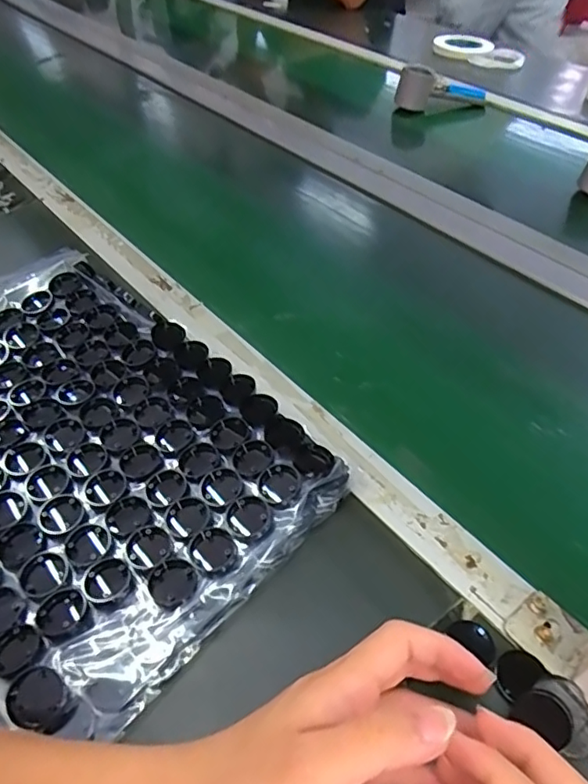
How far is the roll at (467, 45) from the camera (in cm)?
117.7
